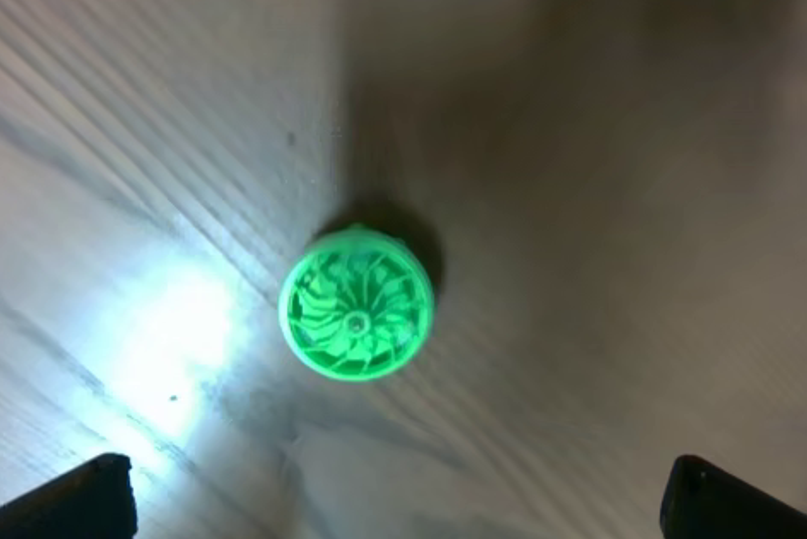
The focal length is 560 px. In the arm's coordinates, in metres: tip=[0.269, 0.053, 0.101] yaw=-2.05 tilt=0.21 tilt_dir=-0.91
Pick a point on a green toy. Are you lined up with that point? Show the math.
Green toy: pixel (358, 300)
Where the gripper would land: (362, 319)
Offset right in the image ~ -0.001 m
Offset up in the image ~ 0.006 m
Image right, in the arm's axes = (cos(yaw), sin(yaw)) = (cos(-2.05), sin(-2.05)) = (-0.461, -0.887)
Image up, in the arm's axes = (-sin(yaw), cos(yaw)) = (0.887, -0.461)
Move = offset right * image right + offset up * image up = -0.001 * (-0.461, -0.887) + 0.006 * (0.887, -0.461) = (0.006, -0.002) m
Target = tip + move = (0.269, 0.053) + (0.006, -0.002) = (0.275, 0.051) m
Distance to move = sqrt(0.006**2 + (-0.002)**2) = 0.006 m
Lined up (within 0.02 m)? 0.006 < 0.02, so yes
